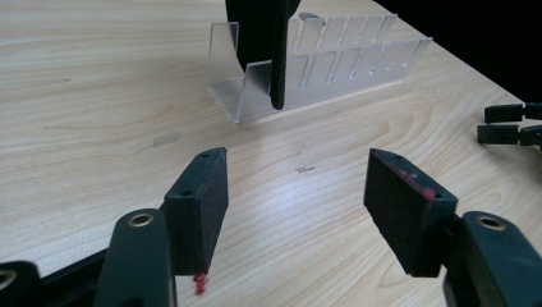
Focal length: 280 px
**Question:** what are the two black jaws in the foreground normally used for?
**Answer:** grasping and holding objects

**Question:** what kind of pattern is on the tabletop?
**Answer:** light wood grain

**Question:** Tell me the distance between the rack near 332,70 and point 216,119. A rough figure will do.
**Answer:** Approximately 133 millimetres.

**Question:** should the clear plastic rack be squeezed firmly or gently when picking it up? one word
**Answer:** Gently

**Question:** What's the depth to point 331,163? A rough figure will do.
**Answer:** 267 millimetres or so.

